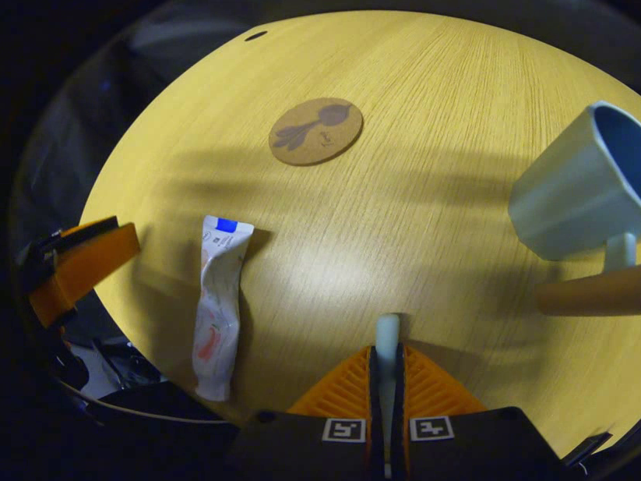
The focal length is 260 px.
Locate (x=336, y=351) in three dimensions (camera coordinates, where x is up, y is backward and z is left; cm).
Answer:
(-8.2, -14.9, -0.7)

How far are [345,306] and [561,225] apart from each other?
0.14m

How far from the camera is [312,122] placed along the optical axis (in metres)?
0.20

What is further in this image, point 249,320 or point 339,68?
point 339,68

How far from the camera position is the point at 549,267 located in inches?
4.54

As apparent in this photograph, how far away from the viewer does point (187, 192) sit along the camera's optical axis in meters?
0.23

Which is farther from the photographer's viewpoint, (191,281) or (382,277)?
(191,281)

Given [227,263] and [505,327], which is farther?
[227,263]

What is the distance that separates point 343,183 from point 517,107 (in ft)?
0.63

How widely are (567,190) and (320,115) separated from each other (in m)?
0.20

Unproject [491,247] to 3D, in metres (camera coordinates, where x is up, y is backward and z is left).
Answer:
(-0.005, -0.133, -0.109)

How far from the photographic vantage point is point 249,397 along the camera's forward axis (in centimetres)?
16.1

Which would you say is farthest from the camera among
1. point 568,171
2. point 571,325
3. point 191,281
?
point 191,281

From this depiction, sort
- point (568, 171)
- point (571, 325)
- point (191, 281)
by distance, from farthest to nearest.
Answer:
point (191, 281) → point (571, 325) → point (568, 171)

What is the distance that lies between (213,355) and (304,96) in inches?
10.62

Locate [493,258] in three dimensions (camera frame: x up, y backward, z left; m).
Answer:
(-0.013, -0.131, -0.109)

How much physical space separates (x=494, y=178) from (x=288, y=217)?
0.15 meters

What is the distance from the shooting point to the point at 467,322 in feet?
0.42

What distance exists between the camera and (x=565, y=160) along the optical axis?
0.06 m

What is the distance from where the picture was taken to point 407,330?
13.8 cm

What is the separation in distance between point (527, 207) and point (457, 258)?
58mm

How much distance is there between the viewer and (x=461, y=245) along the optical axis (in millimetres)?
140

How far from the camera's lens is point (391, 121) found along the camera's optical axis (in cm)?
18.0
